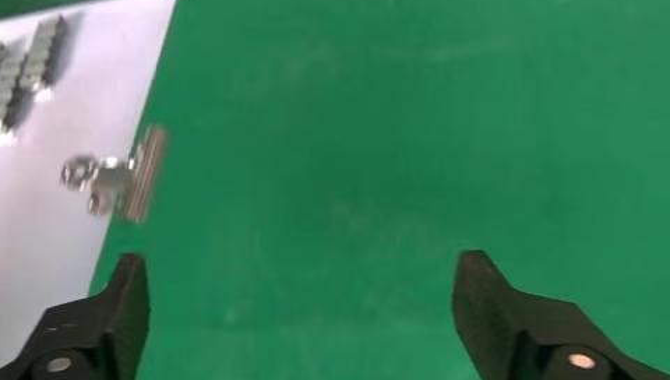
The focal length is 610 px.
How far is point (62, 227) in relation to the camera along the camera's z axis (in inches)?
19.97

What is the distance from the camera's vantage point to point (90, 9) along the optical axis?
72.2cm

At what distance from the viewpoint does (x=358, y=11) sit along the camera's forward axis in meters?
0.445

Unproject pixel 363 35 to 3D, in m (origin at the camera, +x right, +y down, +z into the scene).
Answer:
(0.018, -0.104, 0.430)

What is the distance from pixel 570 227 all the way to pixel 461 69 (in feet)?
0.420

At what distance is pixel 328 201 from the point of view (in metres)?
0.354

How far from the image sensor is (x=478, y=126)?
0.369 meters

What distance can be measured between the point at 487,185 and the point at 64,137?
0.429 meters

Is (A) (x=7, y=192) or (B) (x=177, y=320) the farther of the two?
(A) (x=7, y=192)

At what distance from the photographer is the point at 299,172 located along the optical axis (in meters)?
0.371

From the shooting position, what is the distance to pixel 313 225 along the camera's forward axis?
346 millimetres

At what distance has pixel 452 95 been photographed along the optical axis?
38.6 cm

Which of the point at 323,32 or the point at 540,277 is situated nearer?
the point at 540,277

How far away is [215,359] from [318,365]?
0.178 ft

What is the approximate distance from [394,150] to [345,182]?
35 millimetres

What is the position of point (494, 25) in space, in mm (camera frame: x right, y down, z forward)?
(100, -104, 415)
